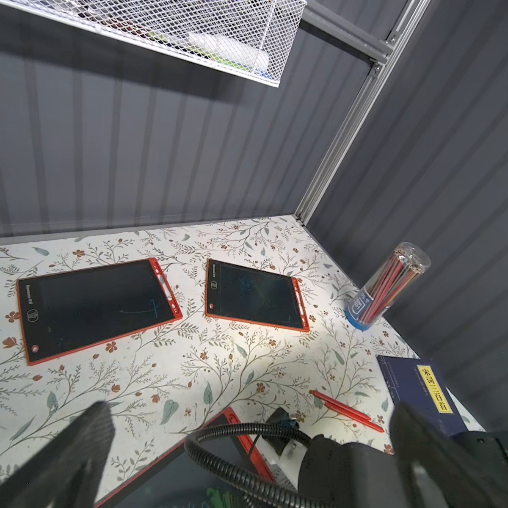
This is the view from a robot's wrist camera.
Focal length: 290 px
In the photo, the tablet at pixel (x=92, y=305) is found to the left of the gripper.
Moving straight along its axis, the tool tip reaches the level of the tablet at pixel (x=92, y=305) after 31.2 centimeters.
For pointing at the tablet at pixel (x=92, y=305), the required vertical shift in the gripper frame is down.
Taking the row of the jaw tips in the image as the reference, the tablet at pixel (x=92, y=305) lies above it.
